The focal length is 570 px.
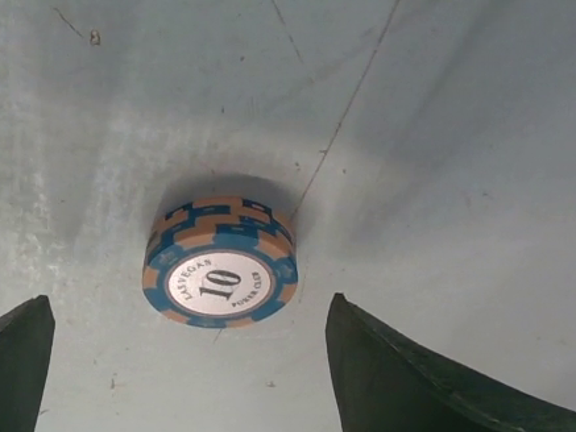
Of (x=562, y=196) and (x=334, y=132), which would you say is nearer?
(x=334, y=132)

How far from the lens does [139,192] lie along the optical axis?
0.136 metres

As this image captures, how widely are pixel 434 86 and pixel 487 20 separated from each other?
0.61 inches

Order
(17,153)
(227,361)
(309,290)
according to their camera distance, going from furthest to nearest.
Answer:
(227,361) → (309,290) → (17,153)

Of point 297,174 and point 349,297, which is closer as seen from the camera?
point 297,174

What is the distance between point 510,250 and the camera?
16.8cm

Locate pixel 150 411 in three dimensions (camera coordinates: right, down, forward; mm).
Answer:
(-55, 79, 221)

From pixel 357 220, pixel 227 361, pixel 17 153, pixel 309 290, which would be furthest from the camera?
pixel 227 361

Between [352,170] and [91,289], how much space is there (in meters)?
0.082

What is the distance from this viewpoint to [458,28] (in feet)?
0.384

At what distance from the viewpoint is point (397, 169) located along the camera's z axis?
0.141m

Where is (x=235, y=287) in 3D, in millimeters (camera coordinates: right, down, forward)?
(-14, 18, 145)

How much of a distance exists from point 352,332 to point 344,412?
2.1 centimetres

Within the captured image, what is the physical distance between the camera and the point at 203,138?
0.418ft

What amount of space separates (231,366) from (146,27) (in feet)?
0.425

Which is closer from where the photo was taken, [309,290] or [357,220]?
[357,220]

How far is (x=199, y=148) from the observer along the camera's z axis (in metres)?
0.129

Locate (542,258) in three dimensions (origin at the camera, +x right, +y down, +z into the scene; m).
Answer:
(0.070, 0.012, 0.173)

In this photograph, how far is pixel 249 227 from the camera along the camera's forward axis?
13.6 centimetres

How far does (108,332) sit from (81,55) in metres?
0.099

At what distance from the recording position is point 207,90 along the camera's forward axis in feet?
0.389

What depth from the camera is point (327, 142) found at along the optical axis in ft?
0.436
